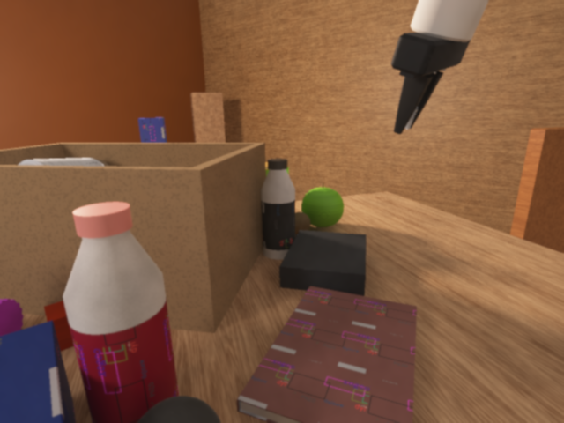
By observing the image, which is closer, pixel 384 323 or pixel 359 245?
pixel 384 323

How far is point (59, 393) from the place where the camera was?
0.588ft

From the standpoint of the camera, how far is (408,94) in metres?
0.428

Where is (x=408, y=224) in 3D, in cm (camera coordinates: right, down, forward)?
(25.1, 2.5, 65.5)

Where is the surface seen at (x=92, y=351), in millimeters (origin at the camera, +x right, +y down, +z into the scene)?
(-111, 81, 192)

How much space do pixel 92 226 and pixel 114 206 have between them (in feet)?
0.066

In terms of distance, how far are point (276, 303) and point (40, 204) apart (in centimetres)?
27.0

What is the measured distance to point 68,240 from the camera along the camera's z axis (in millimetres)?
339

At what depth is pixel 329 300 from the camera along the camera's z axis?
0.374 metres

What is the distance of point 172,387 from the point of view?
23.0 cm

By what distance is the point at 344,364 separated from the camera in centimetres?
28.0

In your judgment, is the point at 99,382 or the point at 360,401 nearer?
the point at 99,382

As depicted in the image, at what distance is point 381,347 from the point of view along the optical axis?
299mm

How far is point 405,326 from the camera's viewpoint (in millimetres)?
327

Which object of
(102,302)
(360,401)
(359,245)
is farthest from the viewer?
(359,245)

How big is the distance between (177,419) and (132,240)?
0.106 metres

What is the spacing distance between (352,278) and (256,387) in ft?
0.605
